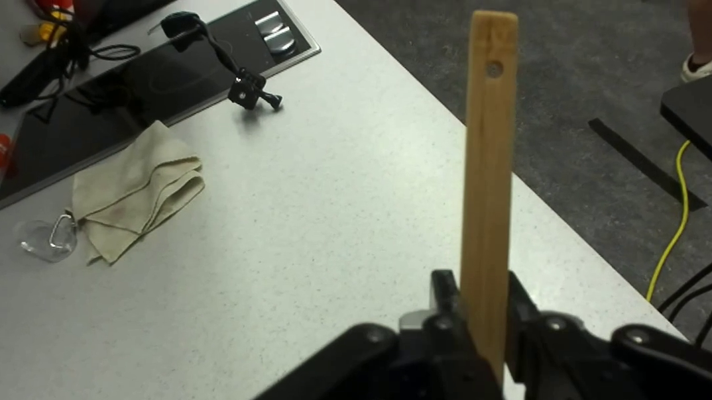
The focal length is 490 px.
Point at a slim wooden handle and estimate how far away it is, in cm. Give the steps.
Position in the image: (492, 73)
Edge pixels: (464, 196), (510, 198)
Size in pixels = √((510 - 464)² + (198 - 196)²) = 46 px
Actual size ≈ 1.3 cm
Distance = focal length · actual size / size in pixels = 490 · 1.3 / 46 = 13.8 cm
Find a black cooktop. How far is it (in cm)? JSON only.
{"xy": [158, 88], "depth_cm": 75.7}
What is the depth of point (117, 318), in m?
0.45
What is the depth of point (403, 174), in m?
0.46
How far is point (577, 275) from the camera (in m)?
0.34
